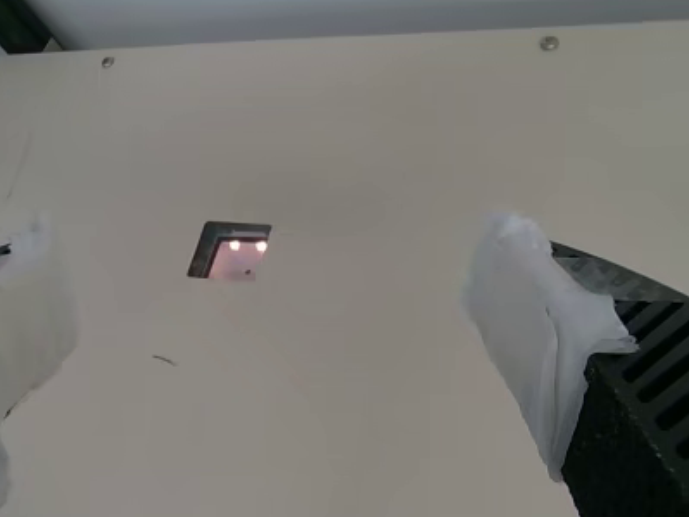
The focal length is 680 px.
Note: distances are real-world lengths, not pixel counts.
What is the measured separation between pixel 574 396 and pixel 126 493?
0.447m

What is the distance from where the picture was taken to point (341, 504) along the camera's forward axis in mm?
424

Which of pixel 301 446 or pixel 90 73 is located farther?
pixel 90 73

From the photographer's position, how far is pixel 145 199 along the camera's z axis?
23.43 inches

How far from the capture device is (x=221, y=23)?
0.710 meters

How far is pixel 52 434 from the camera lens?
20.07 inches

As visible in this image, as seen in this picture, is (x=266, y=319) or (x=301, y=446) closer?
(x=301, y=446)

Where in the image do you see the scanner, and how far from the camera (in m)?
(232,253), 0.539 m

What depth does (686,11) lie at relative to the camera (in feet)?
1.847

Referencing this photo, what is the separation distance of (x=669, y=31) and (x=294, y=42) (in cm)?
31.3

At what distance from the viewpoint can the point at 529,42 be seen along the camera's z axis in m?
0.548

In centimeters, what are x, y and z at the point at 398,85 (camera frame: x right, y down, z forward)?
(4.4, -14.3, 56.7)

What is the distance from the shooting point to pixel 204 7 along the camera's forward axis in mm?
698

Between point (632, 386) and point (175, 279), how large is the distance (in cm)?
49.3

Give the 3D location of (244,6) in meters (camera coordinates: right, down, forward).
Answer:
(-0.102, -0.255, 0.682)

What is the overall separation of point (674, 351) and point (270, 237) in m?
0.462

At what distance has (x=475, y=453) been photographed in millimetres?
415

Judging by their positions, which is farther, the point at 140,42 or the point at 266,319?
the point at 140,42
